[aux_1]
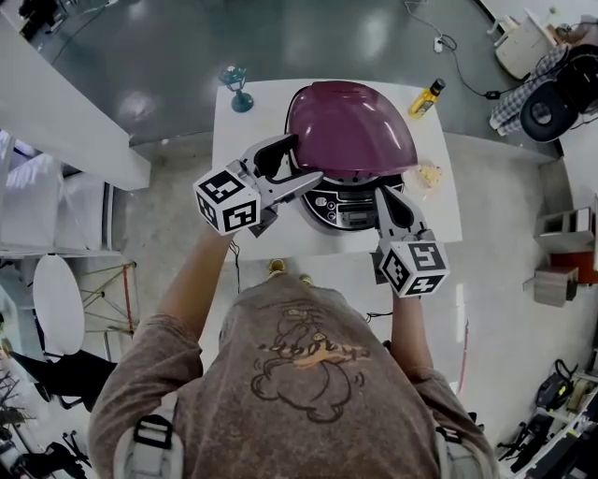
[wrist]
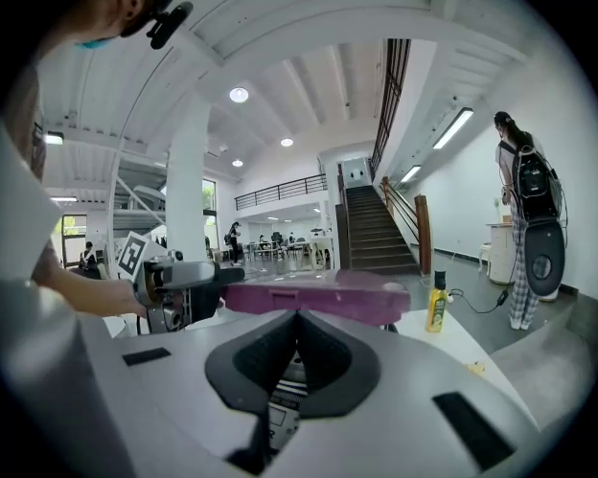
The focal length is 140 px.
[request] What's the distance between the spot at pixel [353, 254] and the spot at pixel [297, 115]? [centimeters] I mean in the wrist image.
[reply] 642 centimeters
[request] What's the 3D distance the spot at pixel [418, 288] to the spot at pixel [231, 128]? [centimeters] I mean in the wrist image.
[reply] 809 centimeters
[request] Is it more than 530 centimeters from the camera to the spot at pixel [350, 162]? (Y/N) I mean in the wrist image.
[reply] Y
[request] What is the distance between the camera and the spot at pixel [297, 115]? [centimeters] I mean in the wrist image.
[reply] 530 centimeters
